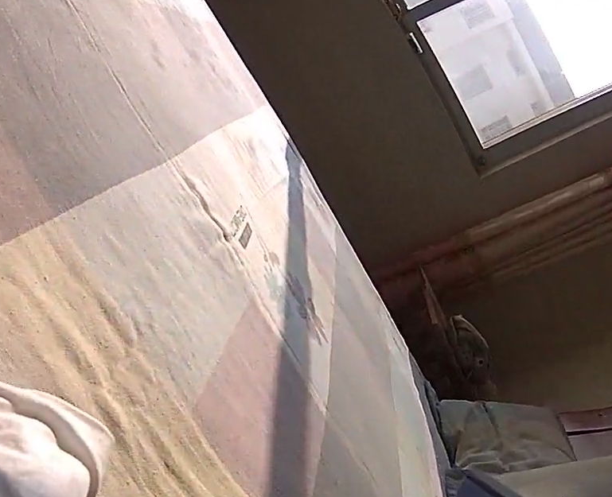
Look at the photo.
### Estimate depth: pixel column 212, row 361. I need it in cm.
47.5 centimeters

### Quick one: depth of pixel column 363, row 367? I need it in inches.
36.7 inches

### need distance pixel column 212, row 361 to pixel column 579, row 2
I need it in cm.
235.4 centimeters

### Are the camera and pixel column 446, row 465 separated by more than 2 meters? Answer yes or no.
no

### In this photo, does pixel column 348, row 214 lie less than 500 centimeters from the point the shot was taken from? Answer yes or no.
yes

